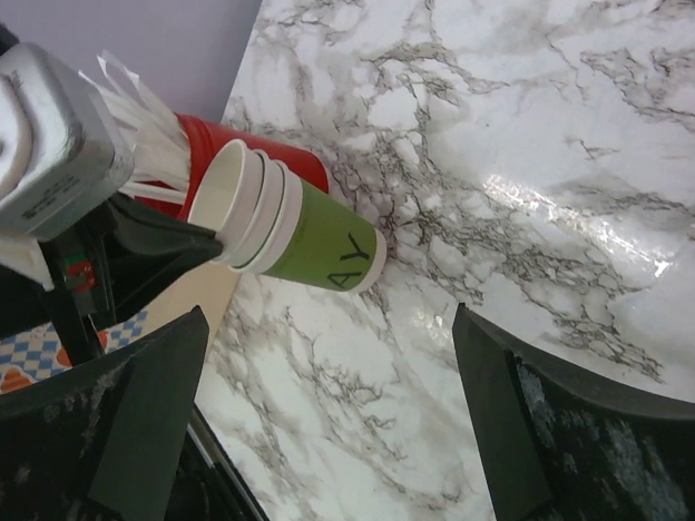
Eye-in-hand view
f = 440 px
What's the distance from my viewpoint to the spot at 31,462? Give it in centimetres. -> In this image, the depth of the spot at 31,462 is roughly 6.7 centimetres.
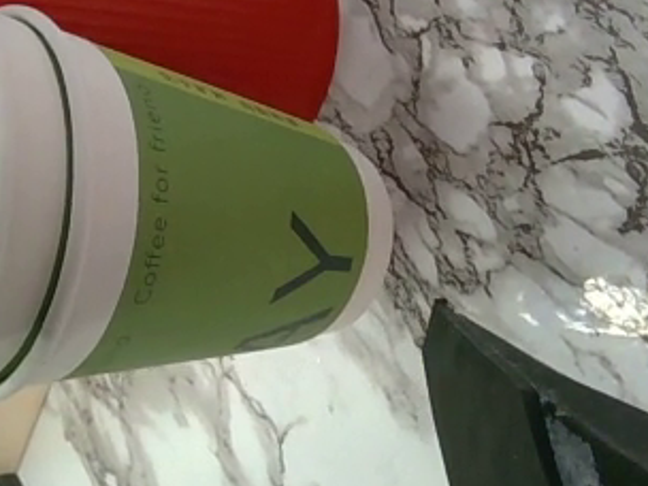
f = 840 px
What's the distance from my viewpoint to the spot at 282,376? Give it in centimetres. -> In this image, the depth of the spot at 282,376 is roughly 33.4 centimetres.
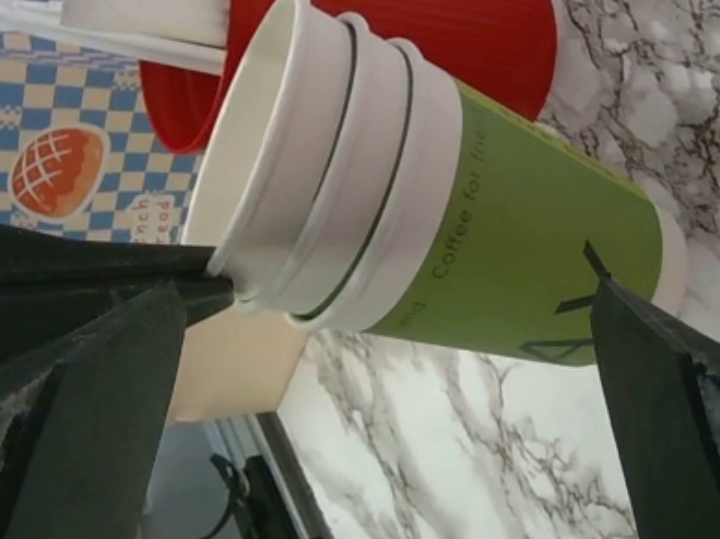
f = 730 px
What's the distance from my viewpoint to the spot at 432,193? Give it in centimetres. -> In this image, the depth of the spot at 432,193 is roughly 17.9 centimetres.
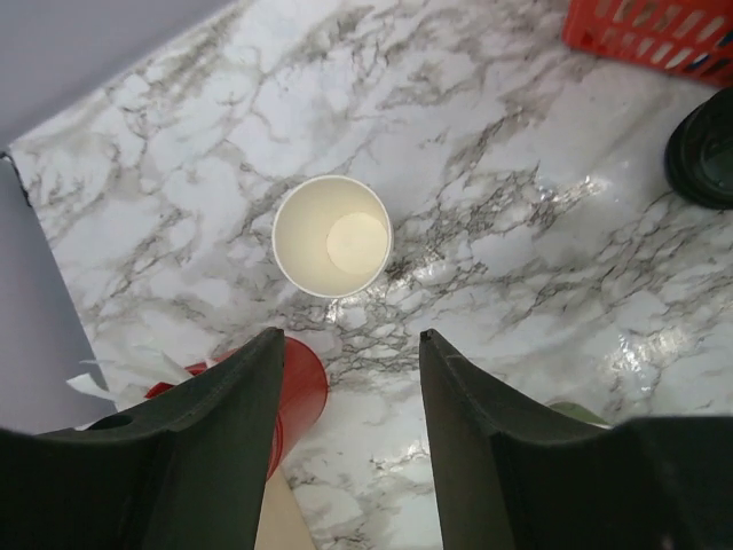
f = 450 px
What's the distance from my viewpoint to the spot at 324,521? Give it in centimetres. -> In this image, the depth of the spot at 324,521 is roughly 46.2 centimetres.
